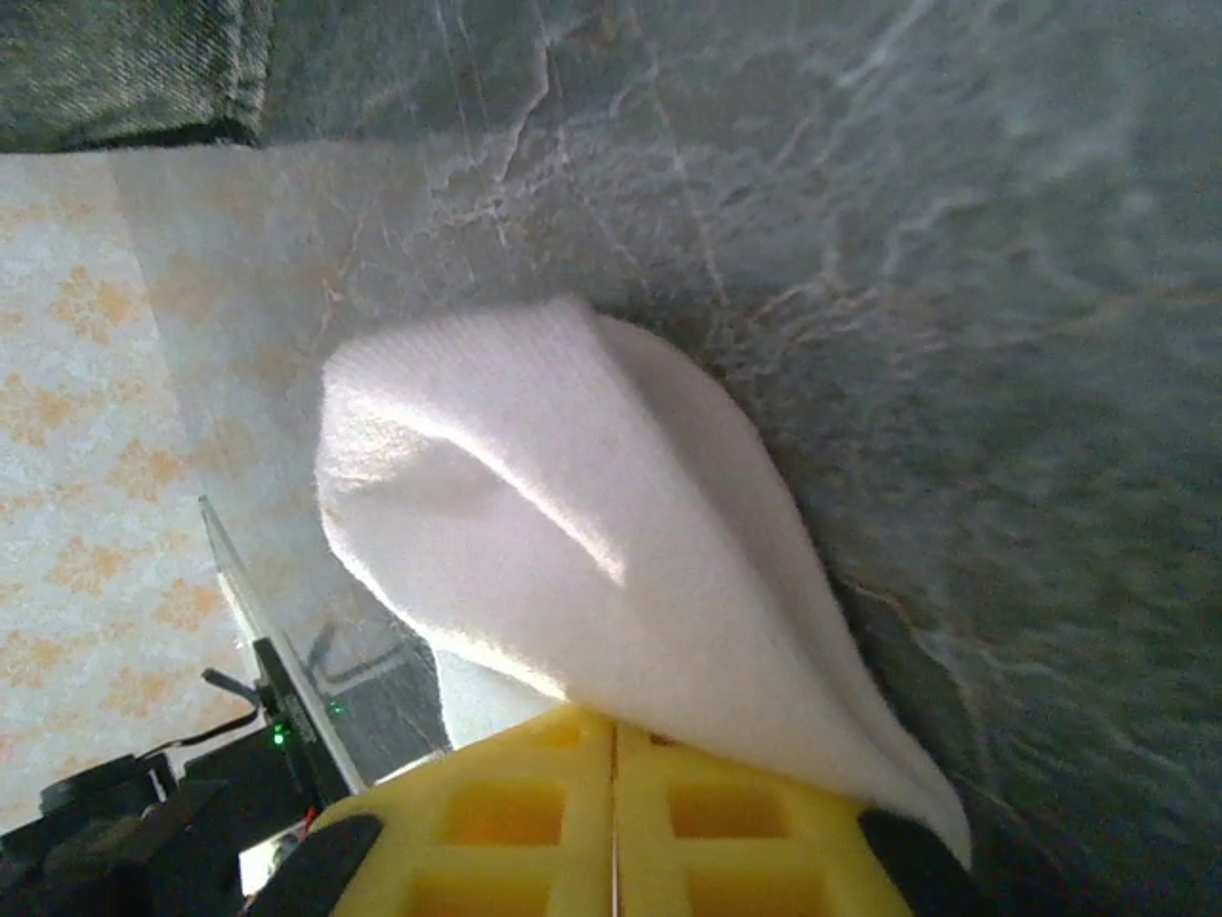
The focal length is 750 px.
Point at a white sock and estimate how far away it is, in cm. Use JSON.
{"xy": [545, 488], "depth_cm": 7.5}
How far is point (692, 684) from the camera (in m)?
0.070
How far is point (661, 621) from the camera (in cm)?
7.0
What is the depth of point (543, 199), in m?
0.088
